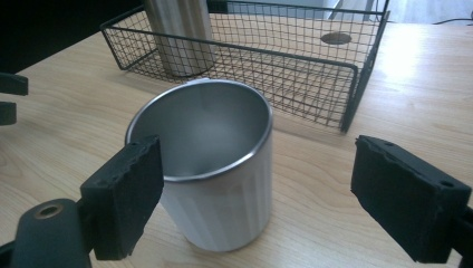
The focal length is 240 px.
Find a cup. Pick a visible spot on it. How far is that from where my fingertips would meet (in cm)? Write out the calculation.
Where the fingertips would meet: pixel (255, 147), depth ≈ 11.2 cm
Cup: pixel (209, 117), depth ≈ 19.1 cm
Forward = object depth - fingertip depth = 19.1 - 11.2 = 7.9 cm
Right of the fingertips ≈ -3.0 cm
Down from the fingertips ≈ -1.9 cm
Distance = √(forward² + right² + down²) = √(7.9² + (-3.0)² + (-1.9)²) = 8.7 cm
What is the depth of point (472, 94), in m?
0.28
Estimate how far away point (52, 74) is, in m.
0.46
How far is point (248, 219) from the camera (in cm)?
15.6
